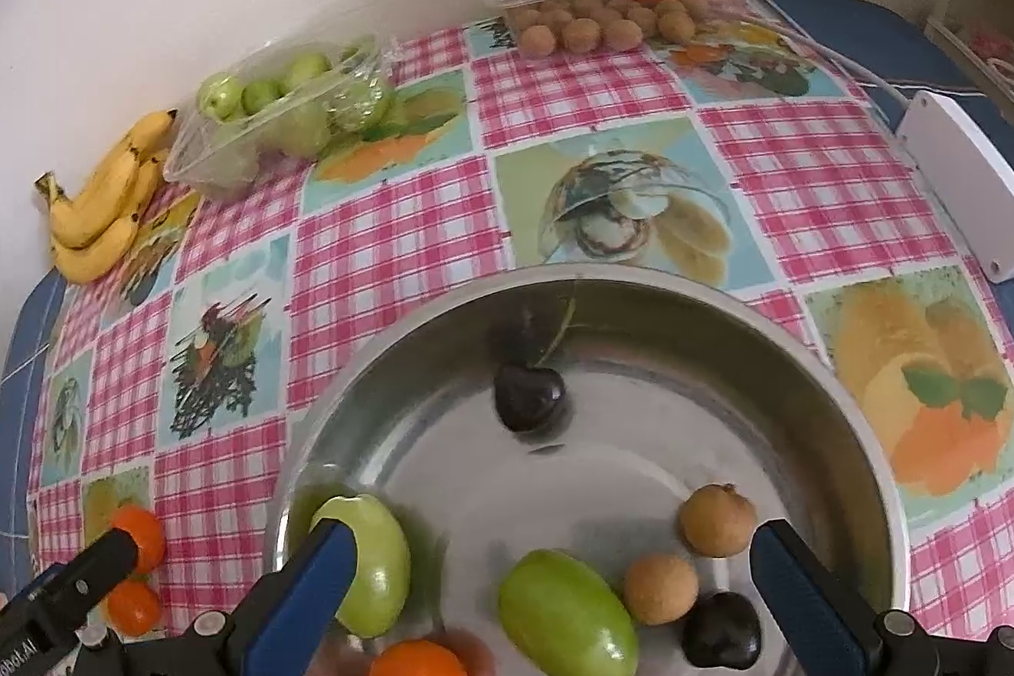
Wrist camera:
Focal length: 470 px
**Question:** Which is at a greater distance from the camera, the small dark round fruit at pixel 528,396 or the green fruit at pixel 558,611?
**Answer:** the small dark round fruit

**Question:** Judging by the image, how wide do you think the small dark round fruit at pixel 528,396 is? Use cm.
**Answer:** 2.5cm

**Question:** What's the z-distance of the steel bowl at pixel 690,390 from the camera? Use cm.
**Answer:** 17.5cm

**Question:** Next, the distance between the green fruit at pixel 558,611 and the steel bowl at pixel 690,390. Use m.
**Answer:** 0.095m

